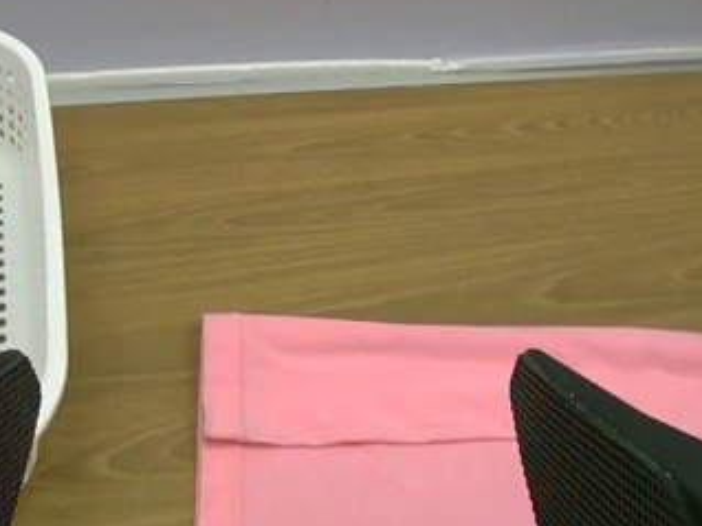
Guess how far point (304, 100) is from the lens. Approx. 691 mm.
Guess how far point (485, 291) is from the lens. Approx. 574 mm.
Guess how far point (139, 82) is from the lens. Approx. 687 mm.
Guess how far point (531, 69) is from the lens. Approx. 783 mm.
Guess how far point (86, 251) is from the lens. Approx. 546 mm.
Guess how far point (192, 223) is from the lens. Approx. 577 mm.
